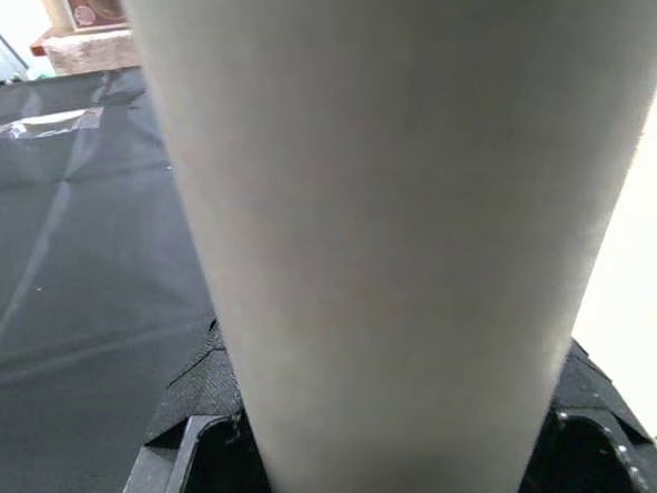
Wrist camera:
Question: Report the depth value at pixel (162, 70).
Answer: Roughly 39 millimetres from the viewpoint.

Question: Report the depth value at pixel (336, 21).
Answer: Roughly 32 millimetres from the viewpoint.

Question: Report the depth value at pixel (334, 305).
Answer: Roughly 44 millimetres from the viewpoint.

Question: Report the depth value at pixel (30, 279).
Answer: Roughly 272 millimetres from the viewpoint.

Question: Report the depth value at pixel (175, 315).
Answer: Roughly 237 millimetres from the viewpoint.

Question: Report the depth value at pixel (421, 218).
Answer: Roughly 39 millimetres from the viewpoint.

